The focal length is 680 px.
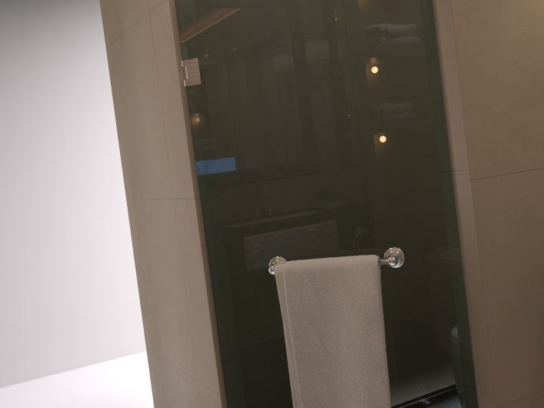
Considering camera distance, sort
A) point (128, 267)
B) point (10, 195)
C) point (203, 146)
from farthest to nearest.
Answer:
point (203, 146) → point (128, 267) → point (10, 195)

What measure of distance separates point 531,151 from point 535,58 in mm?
275

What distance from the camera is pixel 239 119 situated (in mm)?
5526

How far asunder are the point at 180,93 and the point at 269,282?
3.32 meters

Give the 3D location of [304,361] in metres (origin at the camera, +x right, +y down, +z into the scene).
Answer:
(0.10, 0.46, 2.02)

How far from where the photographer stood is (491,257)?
74.5 inches

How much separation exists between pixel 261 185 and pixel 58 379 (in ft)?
6.71

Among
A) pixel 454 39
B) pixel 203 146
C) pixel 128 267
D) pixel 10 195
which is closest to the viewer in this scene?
pixel 454 39

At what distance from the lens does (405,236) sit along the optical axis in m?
5.10

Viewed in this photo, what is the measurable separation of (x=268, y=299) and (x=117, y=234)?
1270mm

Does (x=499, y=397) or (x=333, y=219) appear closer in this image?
(x=499, y=397)

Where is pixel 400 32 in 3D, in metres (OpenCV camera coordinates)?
(1.01, -1.34, 5.29)

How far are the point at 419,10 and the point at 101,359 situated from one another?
3517 millimetres

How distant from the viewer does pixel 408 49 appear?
527 cm

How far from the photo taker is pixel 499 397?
191 centimetres

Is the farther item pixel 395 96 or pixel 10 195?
pixel 395 96

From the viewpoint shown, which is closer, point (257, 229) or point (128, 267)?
point (128, 267)

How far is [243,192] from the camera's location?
546cm

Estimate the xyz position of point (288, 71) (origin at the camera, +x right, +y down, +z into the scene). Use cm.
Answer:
(13, -107, 547)

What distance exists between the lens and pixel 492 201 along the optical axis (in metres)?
1.89

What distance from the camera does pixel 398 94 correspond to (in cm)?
525

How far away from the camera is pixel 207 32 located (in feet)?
18.4

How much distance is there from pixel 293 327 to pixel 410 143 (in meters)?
3.43
